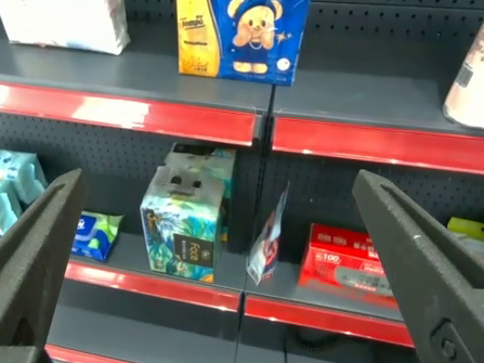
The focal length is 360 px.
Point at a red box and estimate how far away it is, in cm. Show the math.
Location: (341, 262)
Edges: (347, 288), (359, 233)
Size in the image = √((359 - 347)² + (288 - 233)²) = 56 px
Real size ≈ 10.7 cm
Distance = focal length · real size / size in the image = 360 · 10.7 / 56 = 68.8 cm
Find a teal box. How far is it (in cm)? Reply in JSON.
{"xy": [182, 199], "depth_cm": 61.5}
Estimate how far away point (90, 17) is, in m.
0.529
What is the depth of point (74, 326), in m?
1.014
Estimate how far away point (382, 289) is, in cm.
66.0
